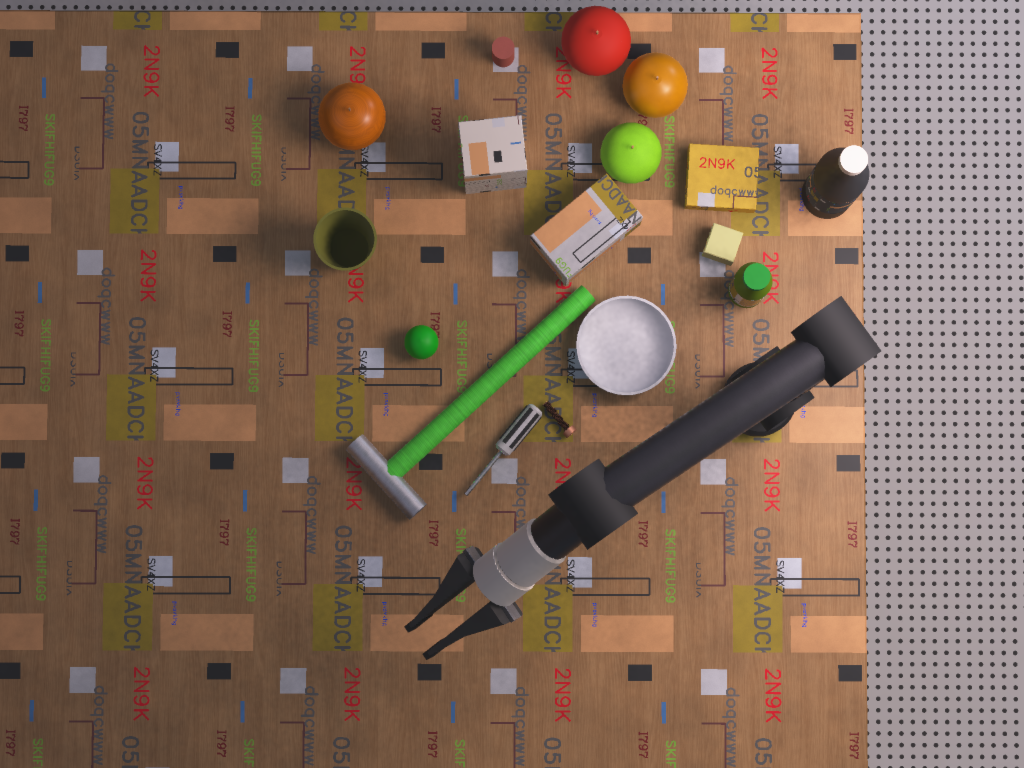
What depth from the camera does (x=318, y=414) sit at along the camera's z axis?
290.3 cm

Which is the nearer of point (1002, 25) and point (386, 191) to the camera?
point (386, 191)

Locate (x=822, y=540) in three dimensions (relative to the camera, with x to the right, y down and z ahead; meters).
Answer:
(0.361, 0.182, 2.891)

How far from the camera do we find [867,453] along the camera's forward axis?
3.546 meters

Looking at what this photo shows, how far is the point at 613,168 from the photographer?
287.7 centimetres

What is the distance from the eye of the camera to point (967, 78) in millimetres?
3594

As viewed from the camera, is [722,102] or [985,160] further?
[985,160]

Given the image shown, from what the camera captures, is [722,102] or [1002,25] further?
[1002,25]

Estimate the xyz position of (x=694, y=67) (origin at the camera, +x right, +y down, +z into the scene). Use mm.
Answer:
(216, -374, 2939)

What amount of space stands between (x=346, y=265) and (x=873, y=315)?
0.964 m

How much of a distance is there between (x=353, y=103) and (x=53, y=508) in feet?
1.919

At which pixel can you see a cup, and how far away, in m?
[345,239], 2.916 m

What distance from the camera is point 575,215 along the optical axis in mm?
2859

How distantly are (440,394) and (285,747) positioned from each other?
0.445 metres

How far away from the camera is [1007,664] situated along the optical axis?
3.521m

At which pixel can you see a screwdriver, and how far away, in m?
[511,438], 2.879 m

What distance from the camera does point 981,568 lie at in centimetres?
353.3

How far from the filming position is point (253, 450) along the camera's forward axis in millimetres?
2899

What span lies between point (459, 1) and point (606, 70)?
0.760m
